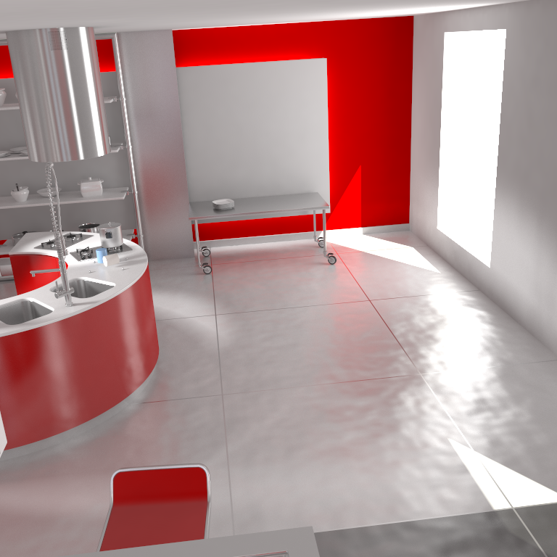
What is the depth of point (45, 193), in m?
7.214
